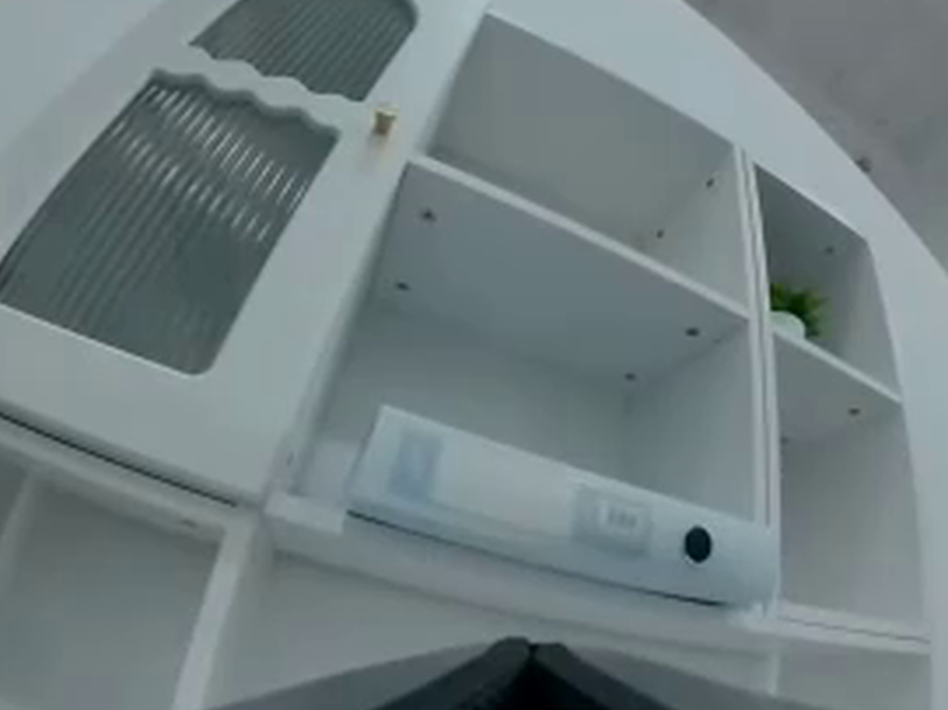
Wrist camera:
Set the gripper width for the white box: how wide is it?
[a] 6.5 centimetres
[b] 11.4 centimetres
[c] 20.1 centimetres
a
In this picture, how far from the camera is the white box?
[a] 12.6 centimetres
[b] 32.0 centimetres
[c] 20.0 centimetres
b
